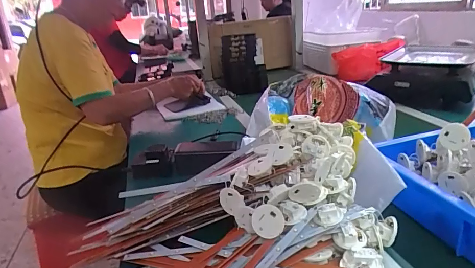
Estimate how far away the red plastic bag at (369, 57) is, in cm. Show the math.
Edges: (333, 59), (405, 44)
Real span ≈ 28.1 cm
Span in the image = √((405 − 333)² + (59 − 44)²) = 74 px
Focal length ≈ 340 px
Depth = focal length × real span ÷ span in the image = 340 × 28.1 ÷ 74 = 129.1 cm
